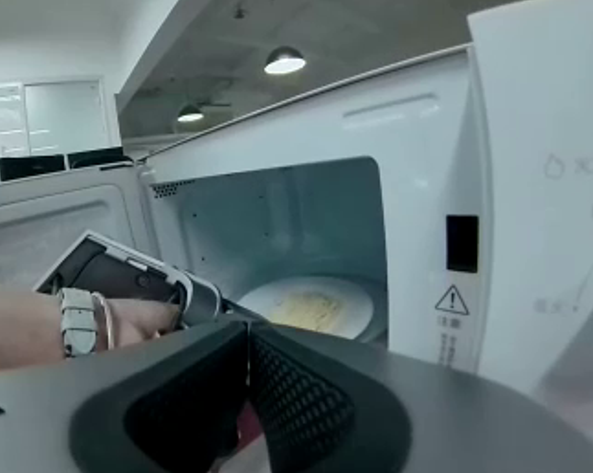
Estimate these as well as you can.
camera depth of point (90, 35):
2196 mm
point (30, 10) z-depth:
1582 mm
point (268, 99) depth value:
6081 mm
camera range gap point (336, 176) over point (436, 356):
309 mm
camera-nearest of point (241, 171) and point (465, 70):
Point (465, 70)
